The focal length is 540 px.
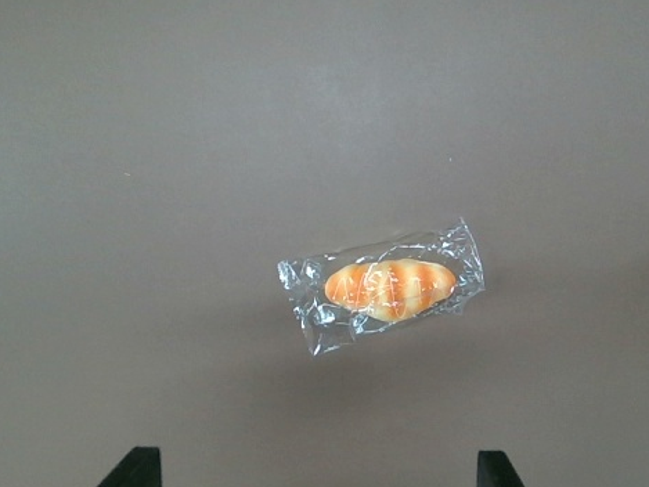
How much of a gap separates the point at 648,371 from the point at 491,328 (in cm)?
17.9

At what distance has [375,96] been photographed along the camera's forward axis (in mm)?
538

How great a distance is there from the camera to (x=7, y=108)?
55.8cm

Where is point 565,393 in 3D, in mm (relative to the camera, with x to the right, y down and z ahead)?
(261, 163, 561)

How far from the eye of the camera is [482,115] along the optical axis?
53.4 cm

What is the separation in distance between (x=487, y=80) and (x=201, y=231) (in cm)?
32.7

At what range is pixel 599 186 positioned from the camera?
1.757 ft

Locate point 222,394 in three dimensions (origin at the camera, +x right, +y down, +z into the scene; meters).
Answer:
(-0.110, 0.163, 0.580)

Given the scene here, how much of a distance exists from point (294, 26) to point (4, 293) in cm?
40.9

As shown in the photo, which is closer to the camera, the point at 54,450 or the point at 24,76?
the point at 24,76

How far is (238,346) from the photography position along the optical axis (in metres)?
0.573

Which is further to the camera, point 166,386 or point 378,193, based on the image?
point 166,386

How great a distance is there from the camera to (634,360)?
1.817 ft

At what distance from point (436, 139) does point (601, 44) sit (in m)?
0.186

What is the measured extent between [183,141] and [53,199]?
148 mm

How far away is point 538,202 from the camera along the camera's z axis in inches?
21.27

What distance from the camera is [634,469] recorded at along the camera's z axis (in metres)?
0.566

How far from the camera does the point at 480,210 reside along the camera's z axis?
544mm

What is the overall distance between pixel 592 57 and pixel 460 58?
0.133 meters

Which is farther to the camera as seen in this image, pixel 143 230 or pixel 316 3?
pixel 143 230

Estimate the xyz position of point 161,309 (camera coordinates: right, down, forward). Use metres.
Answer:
(-0.171, 0.070, 0.574)
